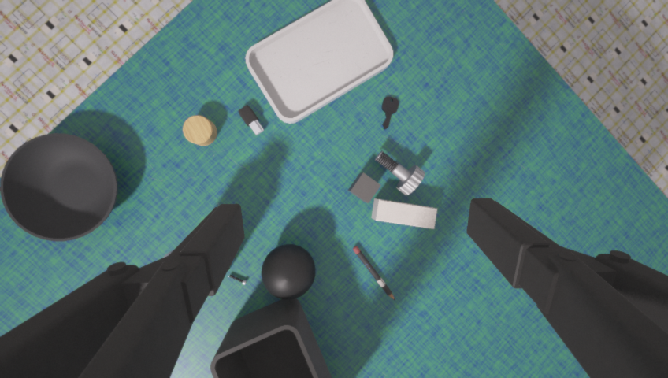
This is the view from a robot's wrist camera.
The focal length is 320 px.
- How far away from the viewer does the block at (364, 187) sit?
- 15.6 in
- Is the key at (389, 109) more in the foreground than the ball at (288, 272)?
- no
- Let me know the depth of the bolt at (404, 175).
- 15.8 in
- Quick one: depth of the plug at (250, 119)?
- 15.6 in
- Which is closer to where the photo was taken from, point (650, 160) or the pen at (373, 272)?
- the pen at (373, 272)
- Is point (300, 106) more distant from the camera than 7 in?
- yes
